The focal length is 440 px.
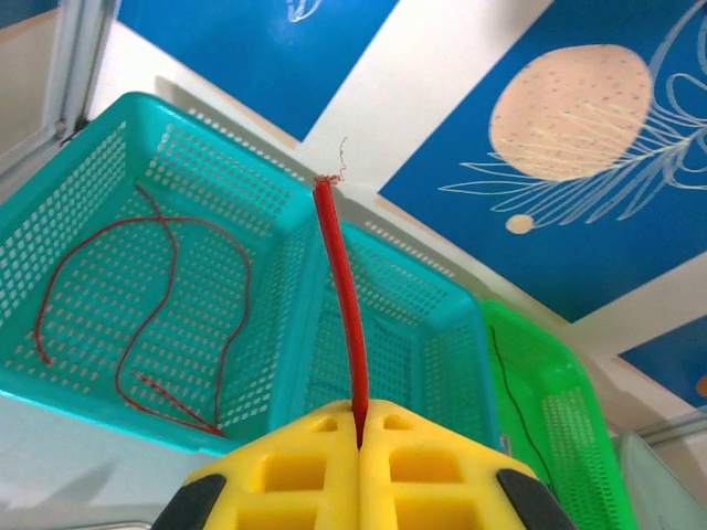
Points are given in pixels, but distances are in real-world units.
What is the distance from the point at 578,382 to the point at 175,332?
634 millimetres

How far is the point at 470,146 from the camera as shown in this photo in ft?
1.79

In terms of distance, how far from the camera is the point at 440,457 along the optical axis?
7.1cm

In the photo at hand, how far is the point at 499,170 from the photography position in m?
0.56

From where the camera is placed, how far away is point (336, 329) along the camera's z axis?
1.932 feet

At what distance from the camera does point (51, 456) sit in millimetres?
342

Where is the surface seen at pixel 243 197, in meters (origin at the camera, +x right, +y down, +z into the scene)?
(-0.143, -0.087, 0.560)

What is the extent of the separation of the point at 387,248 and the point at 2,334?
41.3cm

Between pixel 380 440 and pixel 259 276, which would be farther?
pixel 259 276

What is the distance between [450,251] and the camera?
664mm

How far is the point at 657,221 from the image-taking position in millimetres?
581

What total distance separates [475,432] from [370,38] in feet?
1.53

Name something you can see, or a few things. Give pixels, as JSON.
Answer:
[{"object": "red cable", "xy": [344, 298]}]

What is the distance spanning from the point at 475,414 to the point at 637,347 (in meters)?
0.42

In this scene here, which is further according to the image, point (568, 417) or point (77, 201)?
point (568, 417)

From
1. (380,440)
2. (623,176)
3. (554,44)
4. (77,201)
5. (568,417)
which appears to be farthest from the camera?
(568,417)

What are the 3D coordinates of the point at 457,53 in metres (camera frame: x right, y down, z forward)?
(0.114, -0.231, 0.473)

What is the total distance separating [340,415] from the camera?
8.4 cm
